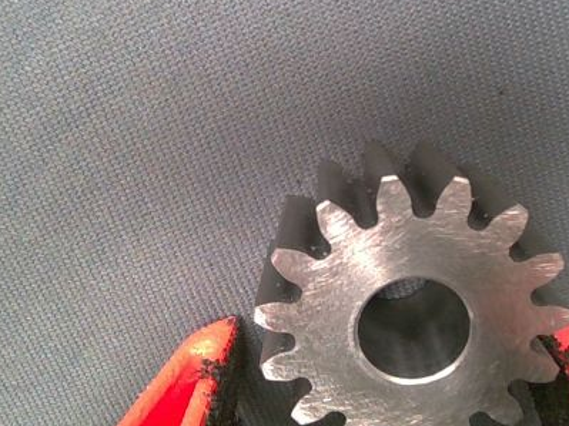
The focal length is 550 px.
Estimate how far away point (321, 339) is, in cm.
7.6
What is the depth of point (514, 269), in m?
0.07
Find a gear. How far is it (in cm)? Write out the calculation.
Pixel: (348, 247)
Endpoints: (341, 413), (477, 205)
Size in the image = sqrt((477 - 341)^2 + (413 - 205)^2) = 249 px
Real size ≈ 3.5 cm
Distance from the camera = focal length * real size / size in the image = 550 * 3.5 / 249 = 7.7 cm
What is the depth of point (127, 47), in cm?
8.3
